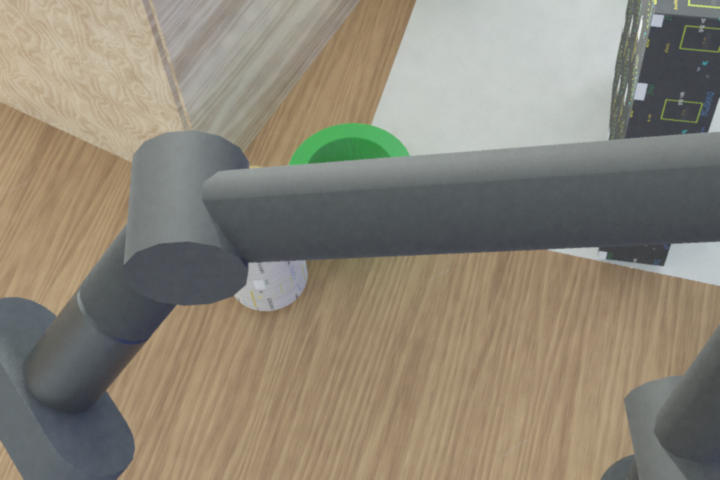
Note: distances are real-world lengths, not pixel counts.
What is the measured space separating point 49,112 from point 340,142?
0.917 feet

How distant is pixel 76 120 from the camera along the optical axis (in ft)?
3.230

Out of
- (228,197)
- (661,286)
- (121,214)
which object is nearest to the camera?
(228,197)

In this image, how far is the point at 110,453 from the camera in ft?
1.950

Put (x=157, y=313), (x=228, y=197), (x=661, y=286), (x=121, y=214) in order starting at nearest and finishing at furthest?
(x=228, y=197)
(x=157, y=313)
(x=661, y=286)
(x=121, y=214)

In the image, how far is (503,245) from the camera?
0.475 m

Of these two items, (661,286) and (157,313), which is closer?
(157,313)

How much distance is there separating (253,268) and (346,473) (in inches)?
6.74

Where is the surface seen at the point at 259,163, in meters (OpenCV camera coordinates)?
(-0.092, -0.070, 0.983)

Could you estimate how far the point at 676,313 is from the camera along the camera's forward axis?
0.874 metres

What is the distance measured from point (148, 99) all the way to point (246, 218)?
40.4 centimetres

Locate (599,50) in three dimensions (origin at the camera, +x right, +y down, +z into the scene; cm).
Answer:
(22.8, -18.0, 102.8)

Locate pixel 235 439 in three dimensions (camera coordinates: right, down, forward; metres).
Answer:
(-0.097, 0.155, 0.839)

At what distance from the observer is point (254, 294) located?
87.1 centimetres

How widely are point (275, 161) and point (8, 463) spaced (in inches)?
13.56

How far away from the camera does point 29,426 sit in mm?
581

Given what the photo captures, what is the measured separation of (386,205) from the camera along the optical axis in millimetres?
481

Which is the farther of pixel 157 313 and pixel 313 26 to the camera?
pixel 313 26

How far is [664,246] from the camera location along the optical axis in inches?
34.29

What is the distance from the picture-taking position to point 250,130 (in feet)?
3.237

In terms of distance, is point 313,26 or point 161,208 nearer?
point 161,208

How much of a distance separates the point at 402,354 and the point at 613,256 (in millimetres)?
195

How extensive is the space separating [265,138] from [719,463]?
52.5cm
